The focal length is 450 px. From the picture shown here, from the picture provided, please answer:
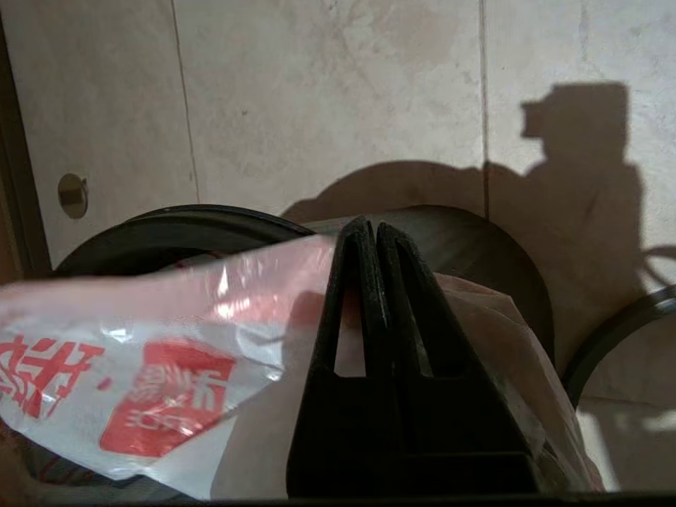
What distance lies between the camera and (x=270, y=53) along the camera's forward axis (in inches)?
16.01

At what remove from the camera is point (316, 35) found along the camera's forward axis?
1.257 feet

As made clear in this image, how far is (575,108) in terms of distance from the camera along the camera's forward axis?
0.313 meters

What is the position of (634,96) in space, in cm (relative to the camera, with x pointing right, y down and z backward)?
(19.6, -10.4, -29.6)

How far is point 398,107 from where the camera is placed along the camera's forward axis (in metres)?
0.367

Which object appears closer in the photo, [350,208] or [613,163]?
[613,163]

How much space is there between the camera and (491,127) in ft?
1.113

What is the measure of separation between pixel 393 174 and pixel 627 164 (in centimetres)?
16.8

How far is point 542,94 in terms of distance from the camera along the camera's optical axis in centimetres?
32.0

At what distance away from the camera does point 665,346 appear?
0.312 metres

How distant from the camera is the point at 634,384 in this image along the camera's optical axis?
0.325m

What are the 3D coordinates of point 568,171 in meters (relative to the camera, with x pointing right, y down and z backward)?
(0.165, -0.059, -0.323)

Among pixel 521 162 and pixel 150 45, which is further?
pixel 150 45

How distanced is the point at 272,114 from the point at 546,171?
24.1cm

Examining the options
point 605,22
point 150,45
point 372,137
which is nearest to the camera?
point 605,22

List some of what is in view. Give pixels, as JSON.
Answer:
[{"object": "black bin", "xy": [170, 228]}]

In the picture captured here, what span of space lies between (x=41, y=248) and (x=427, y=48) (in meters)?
0.560

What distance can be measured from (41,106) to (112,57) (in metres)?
0.150
